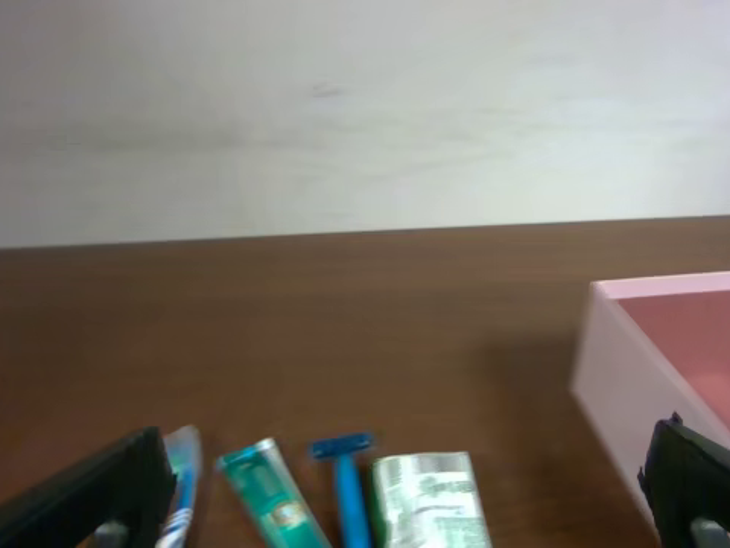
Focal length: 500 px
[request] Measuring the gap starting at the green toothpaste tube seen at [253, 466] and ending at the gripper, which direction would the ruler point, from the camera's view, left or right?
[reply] right
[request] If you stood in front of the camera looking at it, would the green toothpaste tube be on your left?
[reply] no
